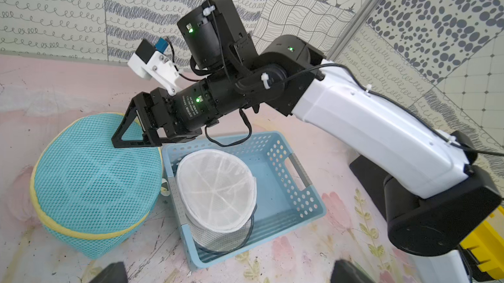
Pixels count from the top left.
<question>Relative to where the hand is now, is the blue perforated basket seen at (310,193) left or right?</question>
<answer>For the blue perforated basket seen at (310,193), it's right.</answer>
<question>Robot, how far forward along the tool axis is the blue perforated basket seen at (310,193) from your fingertips? I need it in cm.</question>
<answer>32.9 cm.</answer>
